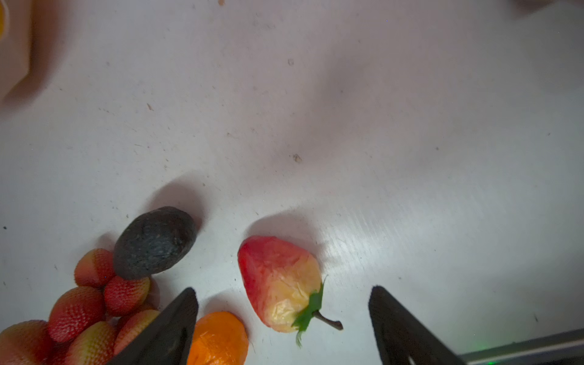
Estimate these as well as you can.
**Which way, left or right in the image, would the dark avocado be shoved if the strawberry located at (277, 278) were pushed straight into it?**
left

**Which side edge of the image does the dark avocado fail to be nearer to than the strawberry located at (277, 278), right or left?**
right

